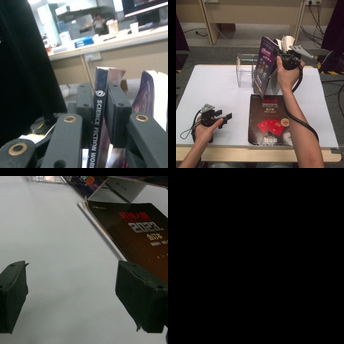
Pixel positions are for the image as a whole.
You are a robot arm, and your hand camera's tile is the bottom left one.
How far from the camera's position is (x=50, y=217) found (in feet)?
0.65

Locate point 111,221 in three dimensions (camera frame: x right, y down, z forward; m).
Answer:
(0.042, -0.061, 0.247)

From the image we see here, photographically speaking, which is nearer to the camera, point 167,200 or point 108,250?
point 108,250

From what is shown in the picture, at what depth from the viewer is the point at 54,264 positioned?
15.4 centimetres

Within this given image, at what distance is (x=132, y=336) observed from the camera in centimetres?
14.4

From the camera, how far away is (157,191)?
470 mm

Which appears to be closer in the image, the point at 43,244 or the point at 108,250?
the point at 43,244

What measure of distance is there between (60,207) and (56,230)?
2.07 inches

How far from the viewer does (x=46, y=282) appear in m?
0.14

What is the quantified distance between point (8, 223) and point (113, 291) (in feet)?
0.45

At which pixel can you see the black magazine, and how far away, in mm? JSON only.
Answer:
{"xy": [152, 242], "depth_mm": 258}

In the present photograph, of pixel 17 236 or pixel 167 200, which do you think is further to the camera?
pixel 167 200

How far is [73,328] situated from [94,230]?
0.14 m

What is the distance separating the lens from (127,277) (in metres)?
0.09

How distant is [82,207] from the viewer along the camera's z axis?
24.1 centimetres

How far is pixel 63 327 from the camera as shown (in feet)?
0.39

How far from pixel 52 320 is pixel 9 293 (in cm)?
6.7

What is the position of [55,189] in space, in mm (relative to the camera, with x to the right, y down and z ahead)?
(-47, -117, 249)
